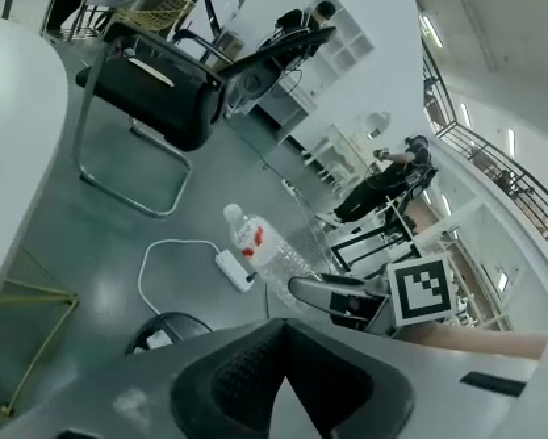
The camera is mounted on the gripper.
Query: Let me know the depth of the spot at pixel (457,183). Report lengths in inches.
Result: ~144.9 in
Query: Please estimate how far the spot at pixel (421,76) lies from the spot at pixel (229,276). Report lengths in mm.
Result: ~3868 mm
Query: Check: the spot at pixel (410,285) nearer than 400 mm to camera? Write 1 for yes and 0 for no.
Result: 1
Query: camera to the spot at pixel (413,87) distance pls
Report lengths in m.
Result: ~2.450 m
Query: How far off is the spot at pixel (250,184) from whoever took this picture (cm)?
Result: ~159.1 cm
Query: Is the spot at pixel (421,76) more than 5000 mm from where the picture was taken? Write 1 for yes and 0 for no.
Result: 0
